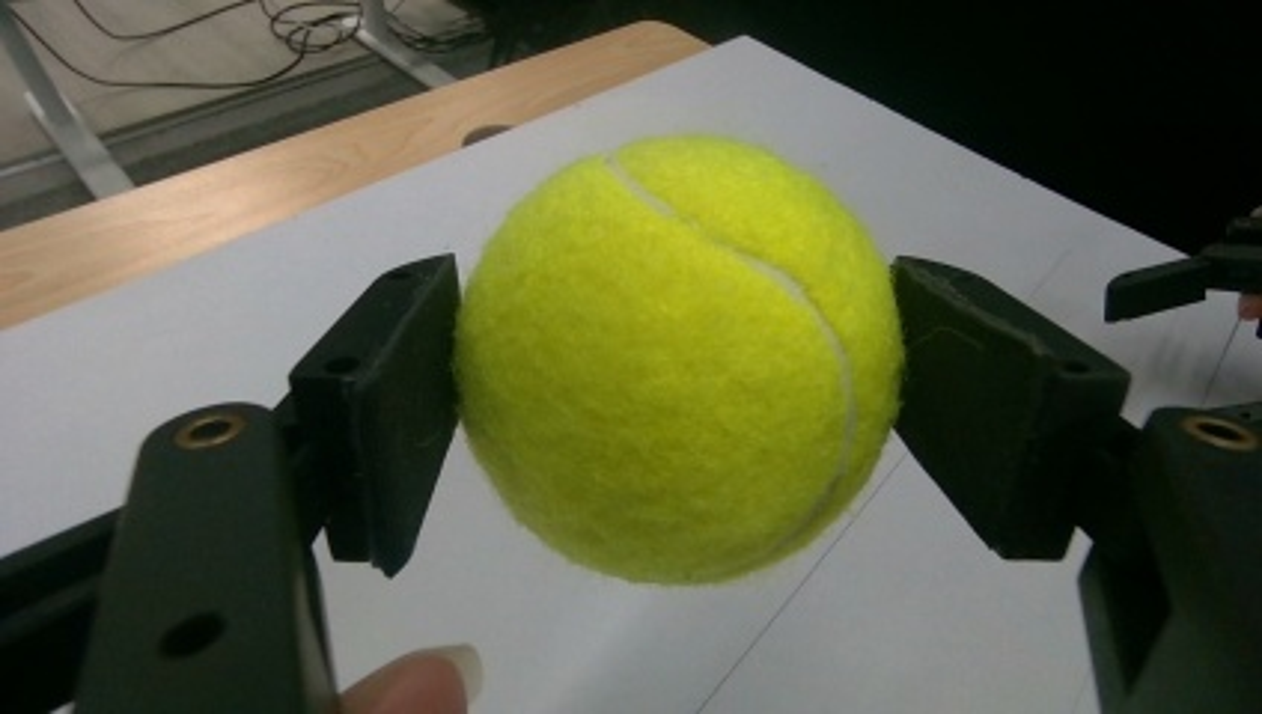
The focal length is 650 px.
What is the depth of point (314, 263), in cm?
31.5
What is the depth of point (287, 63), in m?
1.706
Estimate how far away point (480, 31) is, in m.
1.928
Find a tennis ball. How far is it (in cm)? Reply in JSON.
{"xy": [680, 340], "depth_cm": 8.0}
